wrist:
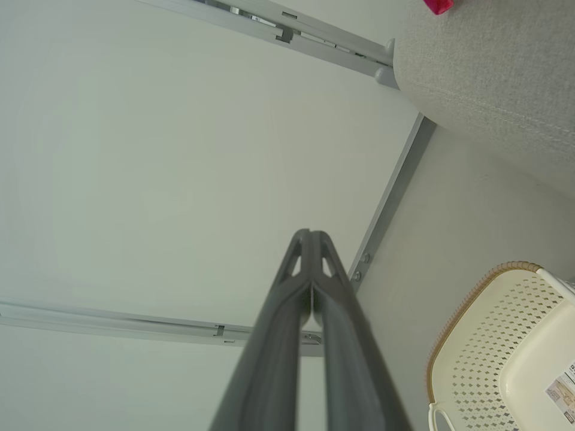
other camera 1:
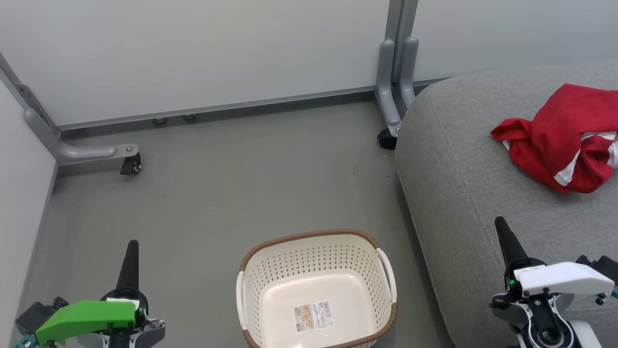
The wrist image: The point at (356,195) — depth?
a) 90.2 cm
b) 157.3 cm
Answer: a)
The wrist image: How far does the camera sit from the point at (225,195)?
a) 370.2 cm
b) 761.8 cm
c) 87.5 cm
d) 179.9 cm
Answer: c)
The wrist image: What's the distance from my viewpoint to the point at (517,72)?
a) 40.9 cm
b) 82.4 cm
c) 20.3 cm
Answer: c)
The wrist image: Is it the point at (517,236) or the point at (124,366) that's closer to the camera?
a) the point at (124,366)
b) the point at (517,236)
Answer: b)
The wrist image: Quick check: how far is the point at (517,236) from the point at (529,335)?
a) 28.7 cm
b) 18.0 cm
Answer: b)
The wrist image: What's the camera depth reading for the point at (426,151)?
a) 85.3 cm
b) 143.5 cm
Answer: a)
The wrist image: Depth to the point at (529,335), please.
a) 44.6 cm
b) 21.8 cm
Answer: a)
